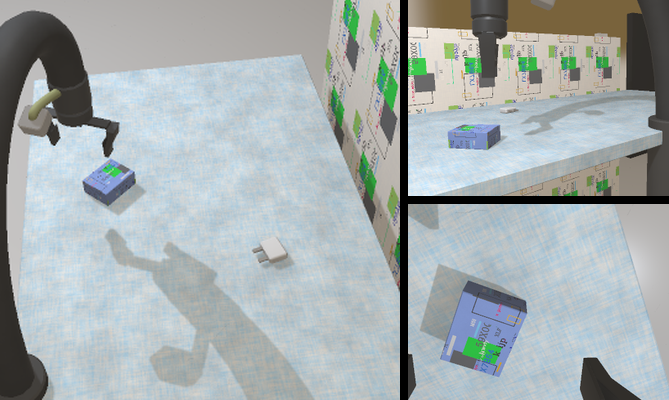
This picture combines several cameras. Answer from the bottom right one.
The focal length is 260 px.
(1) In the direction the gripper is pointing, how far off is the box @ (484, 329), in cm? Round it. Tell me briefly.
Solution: The axial distance from the jaws to the box @ (484, 329) is 9 cm.
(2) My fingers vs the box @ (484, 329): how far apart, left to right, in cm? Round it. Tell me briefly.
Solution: The left/right displacement of the box @ (484, 329) relative to the tool tip is 2 cm left.
